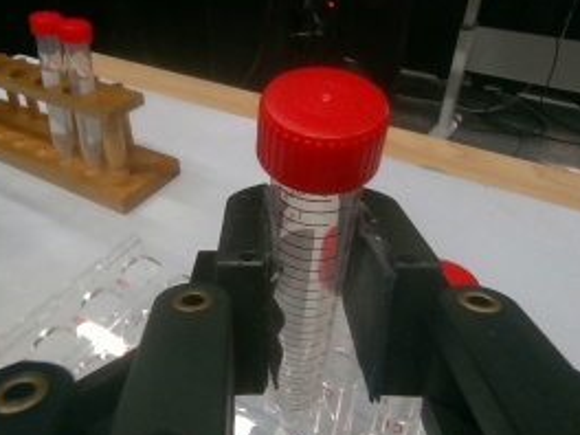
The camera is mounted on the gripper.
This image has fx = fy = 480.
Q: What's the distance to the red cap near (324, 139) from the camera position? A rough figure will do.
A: approx. 6cm
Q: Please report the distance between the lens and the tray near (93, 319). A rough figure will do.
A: approx. 19cm
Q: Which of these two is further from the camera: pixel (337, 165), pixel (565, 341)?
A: pixel (565, 341)
